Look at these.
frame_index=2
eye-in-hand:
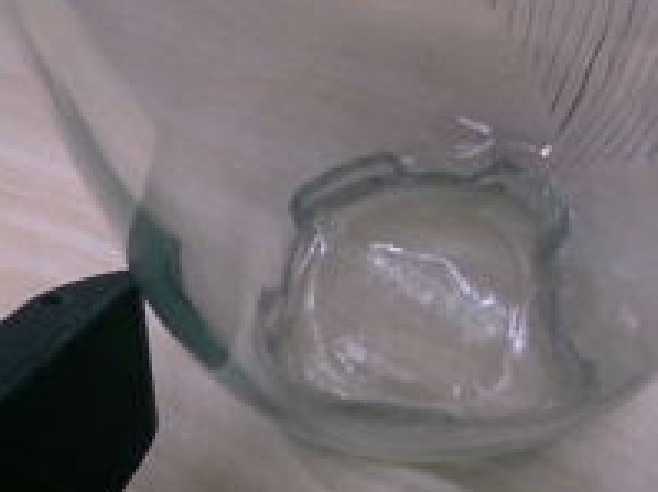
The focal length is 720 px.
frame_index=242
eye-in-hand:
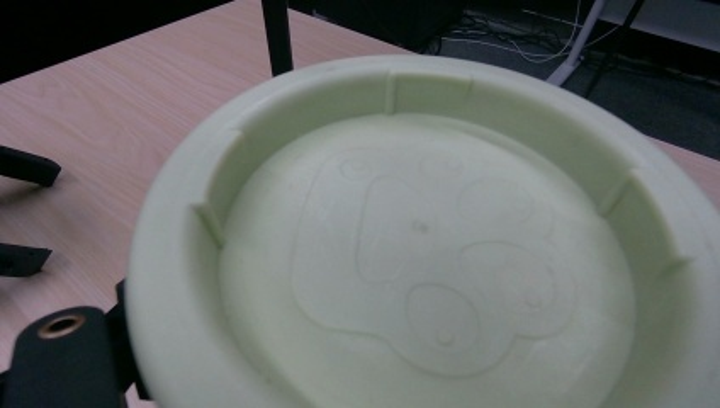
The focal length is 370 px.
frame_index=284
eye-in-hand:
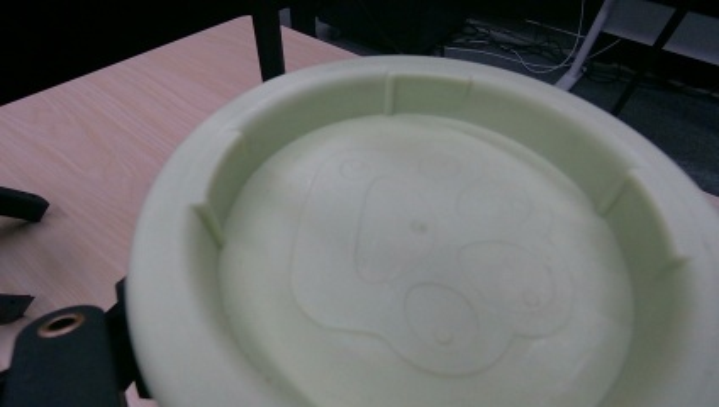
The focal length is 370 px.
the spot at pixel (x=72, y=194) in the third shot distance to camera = 33.5 cm
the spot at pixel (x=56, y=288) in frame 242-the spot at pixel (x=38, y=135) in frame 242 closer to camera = The spot at pixel (x=56, y=288) in frame 242
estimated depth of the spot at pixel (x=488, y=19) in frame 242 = 202.8 cm
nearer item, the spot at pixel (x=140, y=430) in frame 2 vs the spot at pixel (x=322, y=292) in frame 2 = The spot at pixel (x=140, y=430) in frame 2
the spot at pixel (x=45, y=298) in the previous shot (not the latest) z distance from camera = 25.1 cm
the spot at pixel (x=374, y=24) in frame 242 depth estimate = 169.3 cm
